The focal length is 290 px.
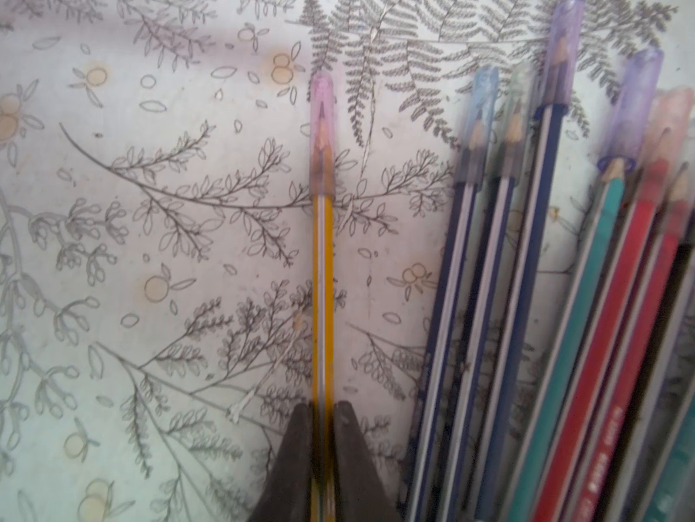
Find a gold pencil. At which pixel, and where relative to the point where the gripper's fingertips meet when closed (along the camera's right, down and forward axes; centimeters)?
(322, 293), offset (-0.1, -3.9, 0.6)

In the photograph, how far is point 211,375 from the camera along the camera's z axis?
0.327ft

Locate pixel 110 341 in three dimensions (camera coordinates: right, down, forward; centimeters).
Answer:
(-8.6, 2.7, 9.9)

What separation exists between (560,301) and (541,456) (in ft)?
0.159

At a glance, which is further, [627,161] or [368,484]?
[627,161]

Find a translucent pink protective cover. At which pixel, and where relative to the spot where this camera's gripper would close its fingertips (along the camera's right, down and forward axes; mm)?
(322, 117), offset (-2, -102, 19)

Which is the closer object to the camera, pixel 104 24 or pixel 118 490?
pixel 118 490

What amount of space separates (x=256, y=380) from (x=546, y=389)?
0.318 ft

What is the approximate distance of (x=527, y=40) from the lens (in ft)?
0.425

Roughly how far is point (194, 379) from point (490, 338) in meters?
0.105

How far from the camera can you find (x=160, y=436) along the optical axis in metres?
0.095

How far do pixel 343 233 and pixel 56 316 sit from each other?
110 mm

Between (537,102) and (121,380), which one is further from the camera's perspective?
(537,102)

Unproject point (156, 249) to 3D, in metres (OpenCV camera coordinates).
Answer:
(-0.073, -0.004, 0.105)

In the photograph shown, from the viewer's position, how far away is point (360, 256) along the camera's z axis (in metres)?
0.110

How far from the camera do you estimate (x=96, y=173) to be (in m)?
0.107

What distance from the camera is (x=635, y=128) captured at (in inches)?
4.64

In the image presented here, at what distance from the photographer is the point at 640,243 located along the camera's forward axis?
4.35 inches

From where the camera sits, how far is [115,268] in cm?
10.3
